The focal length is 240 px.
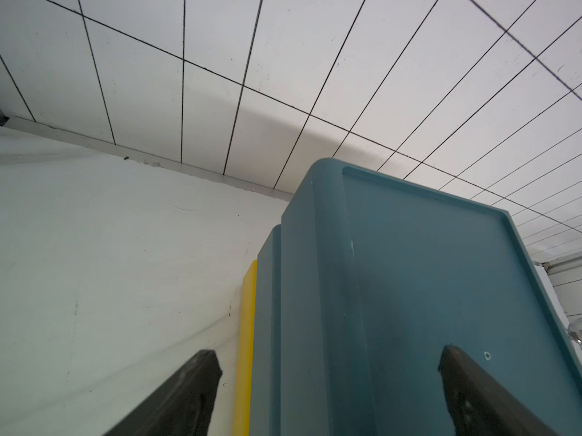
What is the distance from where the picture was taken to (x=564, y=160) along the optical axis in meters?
0.344

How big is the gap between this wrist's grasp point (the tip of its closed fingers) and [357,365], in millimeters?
16

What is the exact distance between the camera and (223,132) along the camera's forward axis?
33.2cm

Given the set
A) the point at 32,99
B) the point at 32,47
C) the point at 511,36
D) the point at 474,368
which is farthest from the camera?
the point at 32,99

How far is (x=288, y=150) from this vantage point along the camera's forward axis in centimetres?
35.0

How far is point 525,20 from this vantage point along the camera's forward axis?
213mm

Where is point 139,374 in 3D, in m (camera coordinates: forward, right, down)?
(0.247, -0.139, 0.136)

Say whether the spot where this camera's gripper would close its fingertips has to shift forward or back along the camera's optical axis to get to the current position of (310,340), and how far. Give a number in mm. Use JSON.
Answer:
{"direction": "forward", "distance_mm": 18}

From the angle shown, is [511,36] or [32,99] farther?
[32,99]

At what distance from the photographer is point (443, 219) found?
16.6cm

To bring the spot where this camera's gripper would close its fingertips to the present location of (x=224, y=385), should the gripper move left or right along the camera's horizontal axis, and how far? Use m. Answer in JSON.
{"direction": "left", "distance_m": 0.079}

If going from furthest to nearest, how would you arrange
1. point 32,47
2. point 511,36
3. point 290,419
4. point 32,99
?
1. point 32,99
2. point 32,47
3. point 511,36
4. point 290,419

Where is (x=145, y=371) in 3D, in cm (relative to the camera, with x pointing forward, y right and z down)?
(24.9, -13.5, 13.6)

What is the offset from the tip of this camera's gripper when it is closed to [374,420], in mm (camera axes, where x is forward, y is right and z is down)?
(-5, 20, 21)

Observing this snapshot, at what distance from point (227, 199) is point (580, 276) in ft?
3.020

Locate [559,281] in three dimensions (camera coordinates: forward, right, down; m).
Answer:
(0.618, 0.779, 0.172)

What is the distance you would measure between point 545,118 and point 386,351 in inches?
15.65

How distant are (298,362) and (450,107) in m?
0.328

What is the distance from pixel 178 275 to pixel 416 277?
10.19 inches

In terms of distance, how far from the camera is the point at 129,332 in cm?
25.9

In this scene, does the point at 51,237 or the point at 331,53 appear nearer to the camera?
the point at 331,53

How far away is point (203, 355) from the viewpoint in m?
0.091

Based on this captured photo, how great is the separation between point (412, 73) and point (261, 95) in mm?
174

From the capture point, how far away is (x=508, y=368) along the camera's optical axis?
130 mm

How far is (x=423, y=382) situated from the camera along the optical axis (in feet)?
0.355

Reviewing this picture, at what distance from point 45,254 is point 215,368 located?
27.0 cm

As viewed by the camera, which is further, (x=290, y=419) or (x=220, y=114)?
(x=220, y=114)
